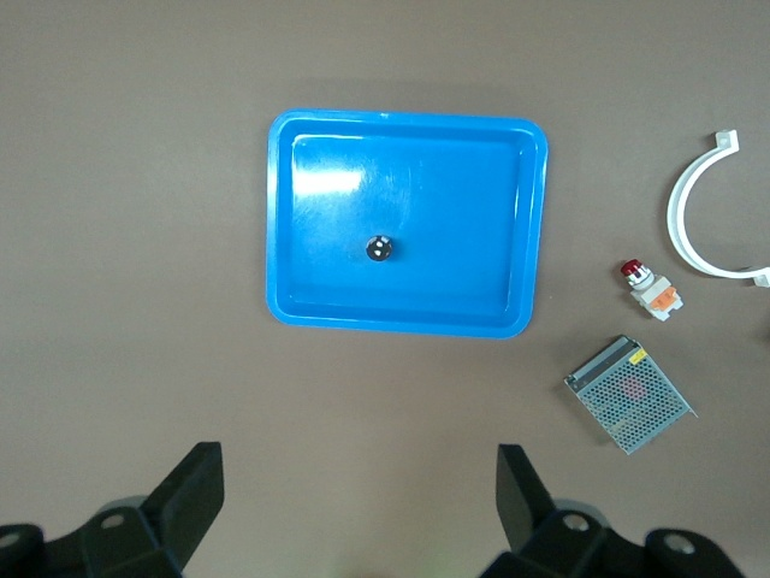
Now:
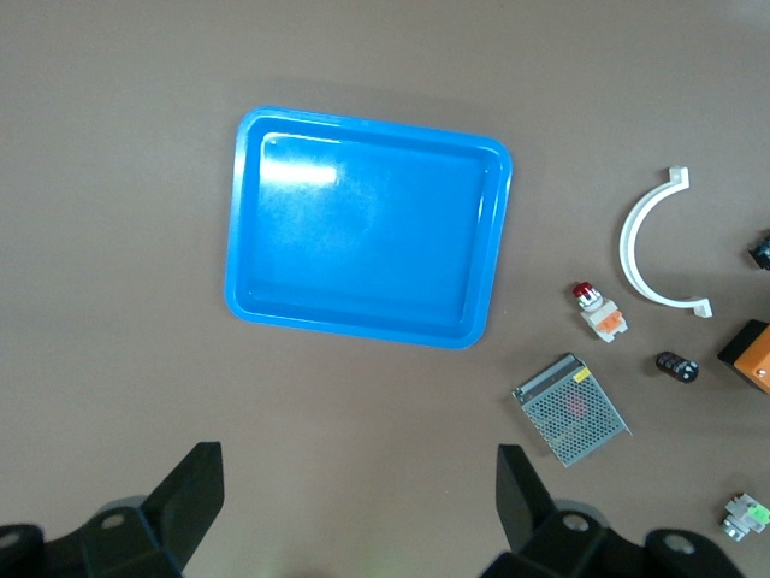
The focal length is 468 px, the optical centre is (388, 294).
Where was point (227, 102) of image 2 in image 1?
[256, 109]
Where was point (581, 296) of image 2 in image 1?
[630, 275]
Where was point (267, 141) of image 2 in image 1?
[298, 143]
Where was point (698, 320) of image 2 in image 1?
[760, 291]
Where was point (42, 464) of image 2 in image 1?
[103, 479]
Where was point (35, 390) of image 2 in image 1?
[91, 407]
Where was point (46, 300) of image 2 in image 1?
[96, 318]
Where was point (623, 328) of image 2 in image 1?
[678, 304]
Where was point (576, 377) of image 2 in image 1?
[632, 359]
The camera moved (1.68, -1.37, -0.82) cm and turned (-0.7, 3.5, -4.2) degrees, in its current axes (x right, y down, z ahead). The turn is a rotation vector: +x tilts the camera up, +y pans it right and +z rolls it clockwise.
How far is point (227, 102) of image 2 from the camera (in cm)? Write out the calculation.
Match in image 1: (256, 109)
Lens distortion: small
With the camera's turn undone = (256, 109) rotated by (0.7, -3.5, 4.2) degrees = (238, 88)
Parallax in y = 88 − 102 = -14 px
Pixels from centre = 88 − 294 = -206 px
Depth = (focal length × move down − pixels from centre × move ahead) ÷ parallax = (468 × (-1.37) − (-206) × (-0.82)) ÷ (-14) = (-641.16 − 168.92) ÷ (-14) = -810.08 ÷ (-14) = 57.9 cm
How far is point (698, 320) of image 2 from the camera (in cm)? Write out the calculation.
Match in image 1: (760, 291)
Lens distortion: small
With the camera's turn undone = (760, 291) rotated by (0.7, -3.5, 4.2) degrees = (715, 311)
Parallax in x = 715 − 698 = 17 px
Pixels from centre = 715 − 388 = 327 px
Depth = (focal length × move right − pixels from centre × move ahead) ÷ parallax = (468 × 1.68 − 327 × (-0.82)) ÷ 17 = (786.24 − (-268.14)) ÷ 17 = 1054.38 ÷ 17 = 62.0 cm
